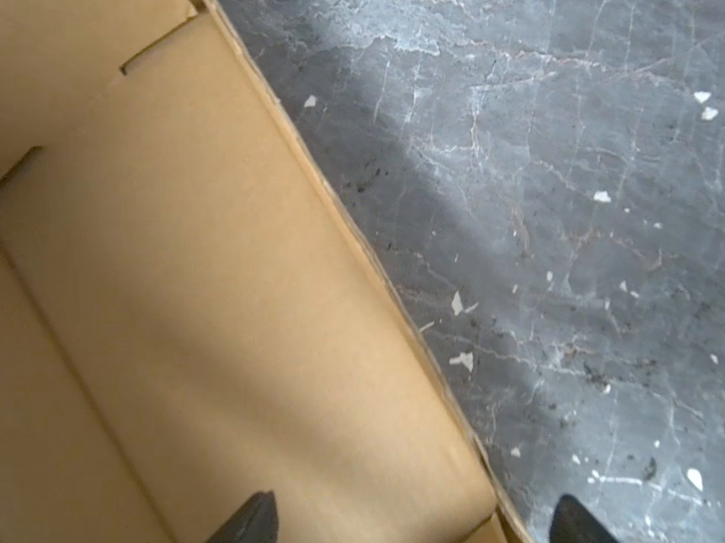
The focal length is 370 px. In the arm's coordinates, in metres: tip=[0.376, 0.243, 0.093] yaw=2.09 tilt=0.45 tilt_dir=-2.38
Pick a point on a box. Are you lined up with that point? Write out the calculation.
Box: at (166, 348)
Going straight down, the gripper lands at: (431, 408)
Gap right in the image ≈ -0.133 m
Gap up in the image ≈ 0.025 m
Image right, in the arm's axes = (cos(yaw), sin(yaw)) = (cos(2.09), sin(2.09)) = (-0.496, 0.868)
Image up, in the arm's axes = (-sin(yaw), cos(yaw)) = (-0.868, -0.496)
Move = gap right * image right + gap up * image up = -0.133 * (-0.496, 0.868) + 0.025 * (-0.868, -0.496) = (0.044, -0.128) m
Target = tip + move = (0.376, 0.243) + (0.044, -0.128) = (0.420, 0.115) m
Distance to move = sqrt(0.044^2 + (-0.128)^2) = 0.135 m
Lined up (within 0.02 m)? 0.135 >= 0.02, so no
